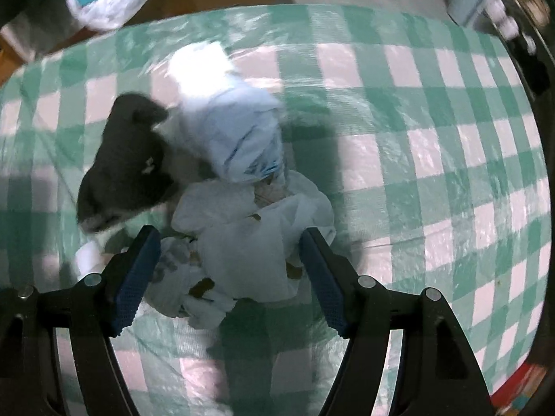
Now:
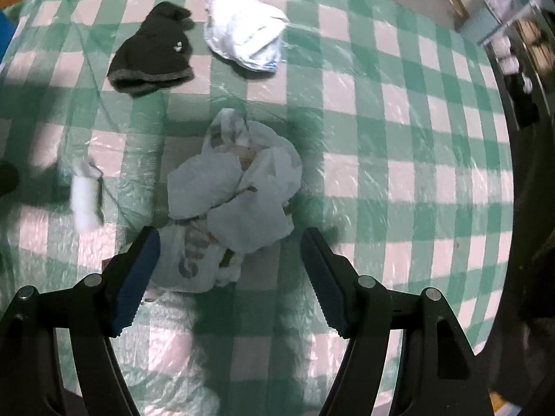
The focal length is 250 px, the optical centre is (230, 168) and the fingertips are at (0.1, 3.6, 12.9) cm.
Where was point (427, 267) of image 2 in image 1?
[468, 317]
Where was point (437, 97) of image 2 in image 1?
[467, 123]
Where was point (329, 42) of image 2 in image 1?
[338, 95]
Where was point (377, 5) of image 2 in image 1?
[383, 25]
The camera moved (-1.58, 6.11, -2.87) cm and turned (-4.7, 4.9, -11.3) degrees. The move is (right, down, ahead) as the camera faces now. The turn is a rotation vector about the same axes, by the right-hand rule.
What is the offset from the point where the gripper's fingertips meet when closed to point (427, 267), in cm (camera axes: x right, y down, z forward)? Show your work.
In image 1: (468, 317)
Lens distortion: too large to triangulate
Depth ~ 15.6 cm
Right of the camera ~ 17.4 cm
Down from the camera ~ 8.8 cm
From the fingertips = (right, down, depth) - fingertips = (17.4, 8.8, 15.6) - (0.1, 3.6, 12.9) = (17.3, 5.2, 2.7) cm
Between the fingers? no
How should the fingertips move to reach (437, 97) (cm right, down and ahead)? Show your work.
In image 1: (467, 123)
Lens distortion: too large to triangulate
Depth ~ 18.1 cm
Right of the camera ~ 21.1 cm
Down from the camera ~ -7.2 cm
From the fingertips = (right, down, depth) - fingertips = (21.1, -7.2, 18.1) - (0.1, 3.6, 12.9) = (21.0, -10.8, 5.2) cm
Between the fingers? no
